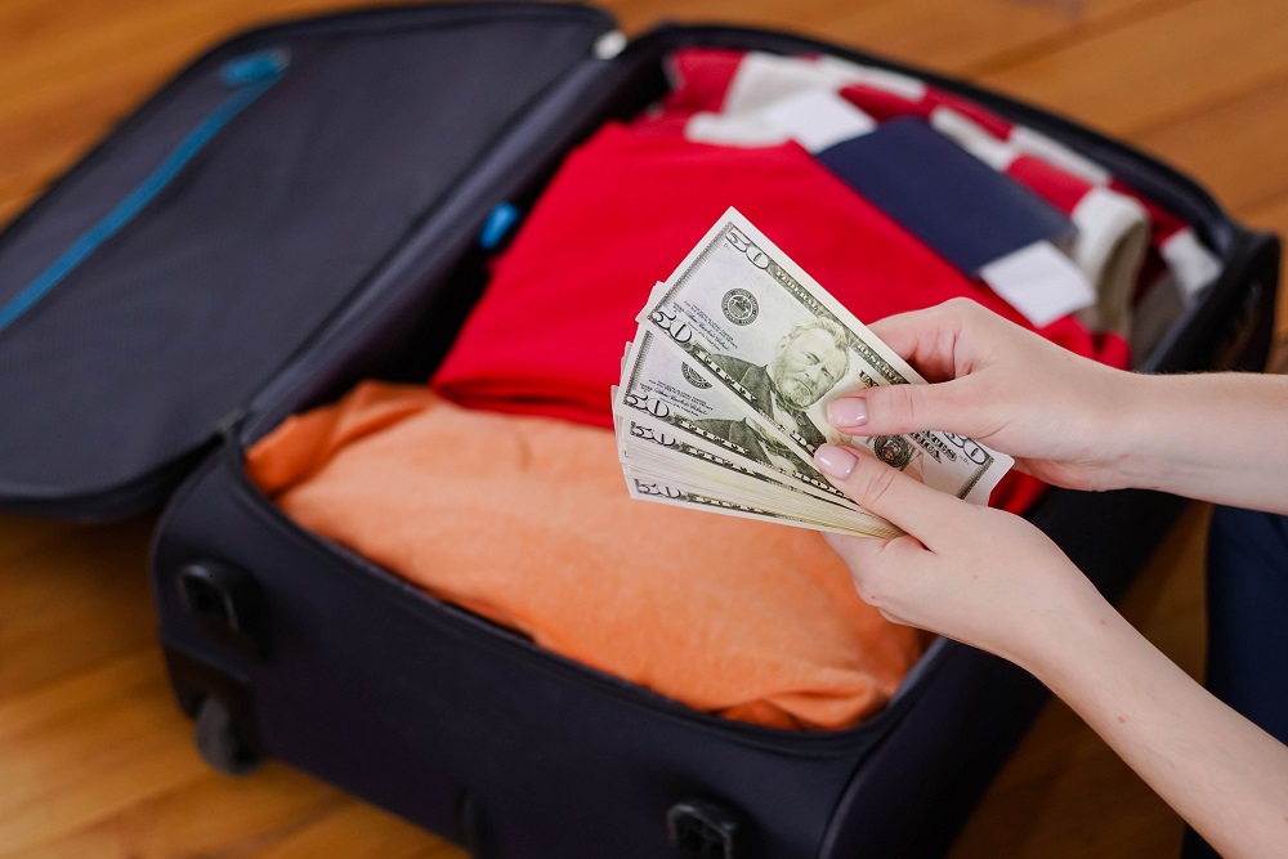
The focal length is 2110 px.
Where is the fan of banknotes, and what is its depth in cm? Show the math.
Pixel: (764, 394)
Endpoints: (636, 317), (984, 502)
Apparent size = sqrt((984 - 636)**2 + (502 - 317)**2) = 394 px
Real size ~ 16.2 cm
Distance from the camera = focal length * real size / apparent size = 2110 * 16.2 / 394 = 86.8 cm
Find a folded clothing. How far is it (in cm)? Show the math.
Pixel: (648, 237)
Endpoints: (493, 278), (1122, 340)
Apparent size = sqrt((1122 - 493)**2 + (340 - 278)**2) = 632 px
Real size ~ 32.0 cm
Distance from the camera = focal length * real size / apparent size = 2110 * 32.0 / 632 = 106.8 cm
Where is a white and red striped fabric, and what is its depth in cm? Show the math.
Pixel: (1011, 148)
Endpoints: (679, 52), (1216, 268)
Apparent size = sqrt((1216 - 679)**2 + (268 - 52)**2) = 579 px
Real size ~ 31.8 cm
Distance from the camera = focal length * real size / apparent size = 2110 * 31.8 / 579 = 115.9 cm
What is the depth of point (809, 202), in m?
1.07
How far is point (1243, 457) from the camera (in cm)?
87.8
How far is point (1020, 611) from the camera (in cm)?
82.4
